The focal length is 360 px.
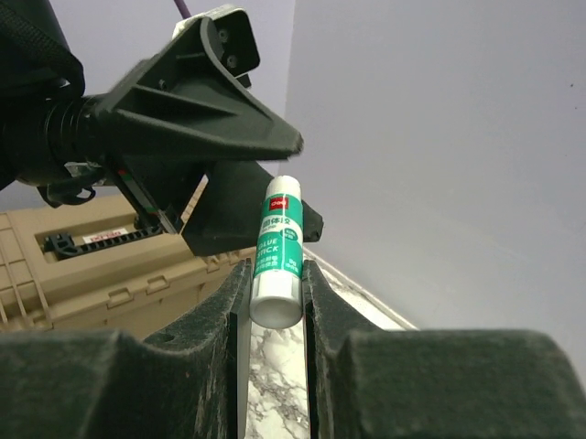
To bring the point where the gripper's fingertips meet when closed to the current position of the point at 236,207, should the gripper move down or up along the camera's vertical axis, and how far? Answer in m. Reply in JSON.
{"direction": "up", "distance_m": 0.028}

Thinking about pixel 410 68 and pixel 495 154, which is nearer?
pixel 495 154

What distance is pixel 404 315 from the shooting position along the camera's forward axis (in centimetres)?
77.4

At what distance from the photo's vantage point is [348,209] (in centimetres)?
83.2

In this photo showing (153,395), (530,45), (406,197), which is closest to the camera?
(153,395)

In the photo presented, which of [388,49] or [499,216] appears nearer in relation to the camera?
[499,216]

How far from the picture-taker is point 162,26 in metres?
0.650

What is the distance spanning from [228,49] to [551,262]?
55.1 cm

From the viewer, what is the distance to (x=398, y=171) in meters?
0.705

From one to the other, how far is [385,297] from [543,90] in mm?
491

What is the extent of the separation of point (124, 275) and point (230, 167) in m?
0.319

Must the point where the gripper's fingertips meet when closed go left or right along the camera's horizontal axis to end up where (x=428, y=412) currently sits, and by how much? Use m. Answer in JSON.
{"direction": "right", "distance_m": 0.017}

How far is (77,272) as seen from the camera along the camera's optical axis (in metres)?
0.424

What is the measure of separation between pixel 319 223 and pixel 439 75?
1.769 feet

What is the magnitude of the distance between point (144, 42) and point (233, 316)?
2.291ft

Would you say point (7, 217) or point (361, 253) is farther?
point (361, 253)

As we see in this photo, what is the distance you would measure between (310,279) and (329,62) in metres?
0.750

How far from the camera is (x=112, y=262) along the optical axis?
1.478 ft

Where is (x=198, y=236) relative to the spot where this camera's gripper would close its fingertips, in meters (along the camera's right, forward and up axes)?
(-0.047, 0.045, 0.012)

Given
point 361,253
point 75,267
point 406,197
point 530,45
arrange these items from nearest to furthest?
1. point 75,267
2. point 530,45
3. point 406,197
4. point 361,253

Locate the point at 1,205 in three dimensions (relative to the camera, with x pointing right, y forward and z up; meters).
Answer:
(-0.505, 0.608, 0.029)

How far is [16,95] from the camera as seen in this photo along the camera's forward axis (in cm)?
20.6

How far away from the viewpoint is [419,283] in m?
0.726

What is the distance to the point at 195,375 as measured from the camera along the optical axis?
6.2 centimetres

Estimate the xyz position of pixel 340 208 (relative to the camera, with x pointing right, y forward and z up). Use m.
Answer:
(0.104, 0.849, 0.033)

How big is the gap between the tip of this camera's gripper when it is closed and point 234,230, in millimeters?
49

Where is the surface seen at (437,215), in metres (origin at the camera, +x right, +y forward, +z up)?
(0.262, 0.664, 0.013)
